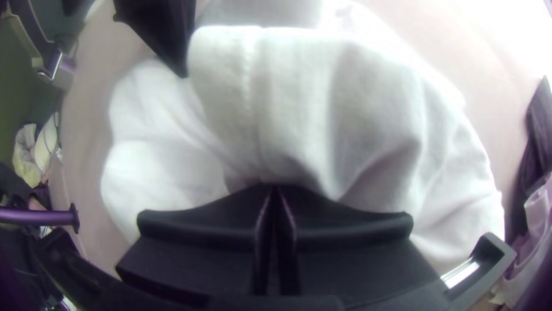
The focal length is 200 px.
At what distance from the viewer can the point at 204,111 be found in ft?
0.416

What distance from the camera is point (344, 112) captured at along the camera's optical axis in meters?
0.111

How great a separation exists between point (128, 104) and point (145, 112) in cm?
2.8

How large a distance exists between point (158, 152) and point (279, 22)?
135mm

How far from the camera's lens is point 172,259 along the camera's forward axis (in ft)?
0.106

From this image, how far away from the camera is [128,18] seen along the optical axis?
0.101 m

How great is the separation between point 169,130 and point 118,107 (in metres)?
0.078

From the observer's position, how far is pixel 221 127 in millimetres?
123

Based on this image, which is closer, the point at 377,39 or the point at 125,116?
the point at 377,39

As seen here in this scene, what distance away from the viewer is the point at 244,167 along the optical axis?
117 millimetres

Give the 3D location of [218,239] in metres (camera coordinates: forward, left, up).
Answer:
(0.038, 0.013, -0.024)

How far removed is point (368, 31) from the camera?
0.120 metres

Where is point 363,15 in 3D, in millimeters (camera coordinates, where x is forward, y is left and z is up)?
(125, -69, 92)

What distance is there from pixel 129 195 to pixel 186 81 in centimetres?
10.4

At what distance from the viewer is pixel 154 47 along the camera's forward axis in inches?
4.71

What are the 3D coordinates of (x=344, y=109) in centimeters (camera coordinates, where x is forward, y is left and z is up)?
(11.1, -4.0, 1.3)

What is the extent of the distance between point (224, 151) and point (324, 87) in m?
0.073

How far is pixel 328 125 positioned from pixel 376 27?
0.089 m

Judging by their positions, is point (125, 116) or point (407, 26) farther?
point (125, 116)

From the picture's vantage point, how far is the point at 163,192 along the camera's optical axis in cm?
12.2
